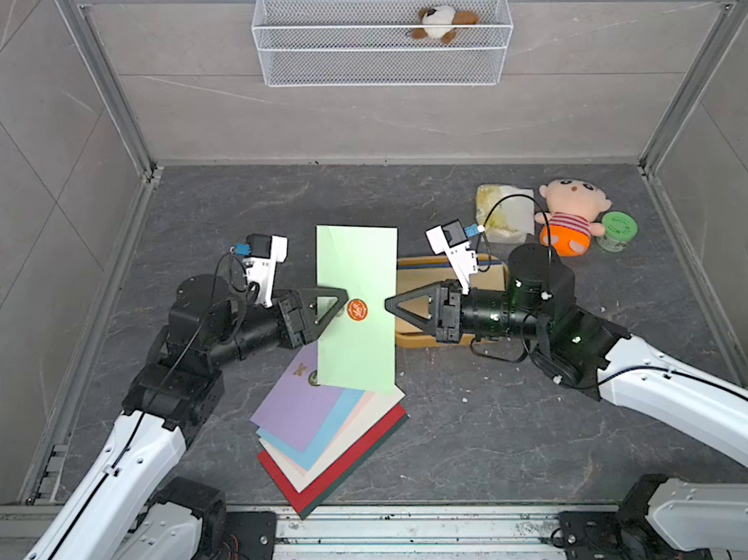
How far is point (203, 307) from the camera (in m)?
0.56
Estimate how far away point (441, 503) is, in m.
0.79
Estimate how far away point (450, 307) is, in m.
0.63
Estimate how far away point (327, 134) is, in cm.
119.2
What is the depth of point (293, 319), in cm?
63.5
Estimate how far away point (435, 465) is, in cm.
81.9
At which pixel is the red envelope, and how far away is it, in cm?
(305, 501), 77.9 cm
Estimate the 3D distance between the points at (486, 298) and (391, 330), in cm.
13.3
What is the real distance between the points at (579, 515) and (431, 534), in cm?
21.8
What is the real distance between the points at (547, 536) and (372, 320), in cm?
41.6
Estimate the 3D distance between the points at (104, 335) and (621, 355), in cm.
86.9
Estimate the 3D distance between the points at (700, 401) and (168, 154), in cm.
113.6
